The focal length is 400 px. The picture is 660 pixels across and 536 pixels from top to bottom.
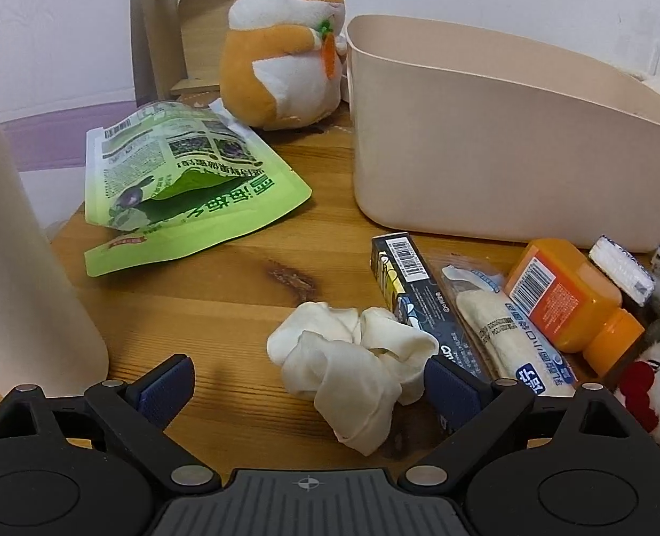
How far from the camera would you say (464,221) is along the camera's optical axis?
0.248m

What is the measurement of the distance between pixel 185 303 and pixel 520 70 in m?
0.379

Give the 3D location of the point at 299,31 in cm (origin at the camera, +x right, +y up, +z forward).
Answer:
(-2.3, 19.5, 28.7)

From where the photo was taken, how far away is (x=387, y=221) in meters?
0.259

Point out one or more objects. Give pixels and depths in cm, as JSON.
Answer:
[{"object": "counter", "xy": [215, 300], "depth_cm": 22.2}, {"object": "beige container", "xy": [514, 150], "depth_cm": 20.2}, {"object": "crumpled white cloth", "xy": [354, 361], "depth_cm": 13.3}]

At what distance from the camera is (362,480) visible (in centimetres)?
6.0

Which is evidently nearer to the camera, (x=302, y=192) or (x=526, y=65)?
(x=302, y=192)

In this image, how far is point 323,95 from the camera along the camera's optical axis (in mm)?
337

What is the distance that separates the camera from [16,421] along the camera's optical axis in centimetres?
6.9

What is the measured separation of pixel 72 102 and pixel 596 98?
67.6cm

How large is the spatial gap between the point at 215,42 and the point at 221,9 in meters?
0.050

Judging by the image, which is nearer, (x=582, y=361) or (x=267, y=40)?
(x=582, y=361)

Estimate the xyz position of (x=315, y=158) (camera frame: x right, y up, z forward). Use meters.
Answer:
(-0.013, 0.098, 0.345)

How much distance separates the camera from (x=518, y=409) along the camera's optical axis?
0.083m

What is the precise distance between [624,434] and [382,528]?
0.204 ft

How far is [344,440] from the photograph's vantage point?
0.135m

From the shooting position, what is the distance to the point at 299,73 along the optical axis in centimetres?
30.1

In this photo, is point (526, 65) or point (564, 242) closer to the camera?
point (564, 242)
